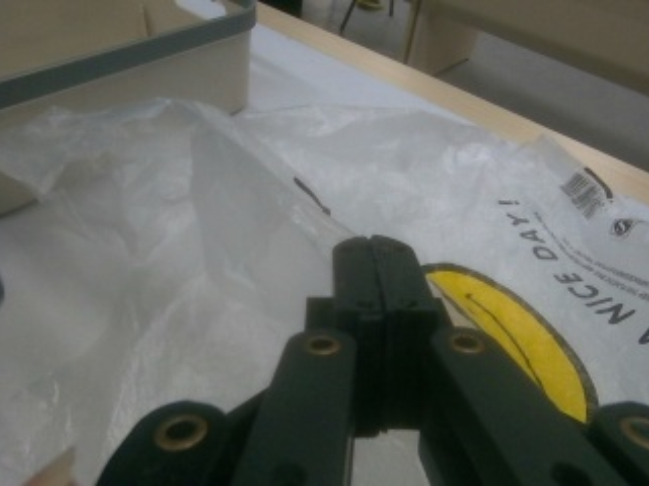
is the point at (86, 211) nearer to camera compared to the point at (335, 399)
(Y/N)
Answer: N
The point at (203, 25) and the point at (27, 53): which of them is farther from the lens?
Answer: point at (27, 53)
If you stretched a string from the point at (335, 399) straight to the point at (203, 25), how long would it be, in mm? No need to be exact.
Answer: 326
What is the distance between the camera and the point at (153, 73), in mm? No need to be exact.
Answer: 309
Measure the straight-line distance from the point at (153, 73) to the point at (609, 53). Report lengths in mm. No need to be exact.
Answer: 1524
What depth does the camera see the point at (372, 92) at, in mm? No need to be exact.
Answer: 461
